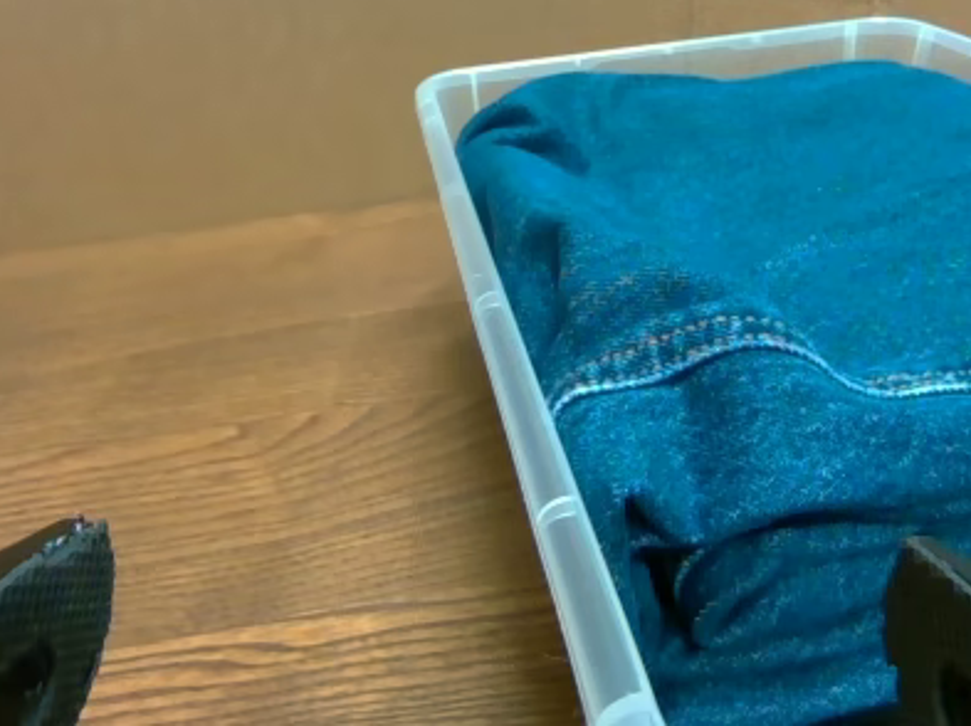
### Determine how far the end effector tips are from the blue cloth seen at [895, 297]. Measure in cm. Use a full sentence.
From the fingertips, the distance to the blue cloth comes to 17.6 centimetres.

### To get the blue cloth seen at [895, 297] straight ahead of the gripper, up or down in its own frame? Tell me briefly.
It's down.

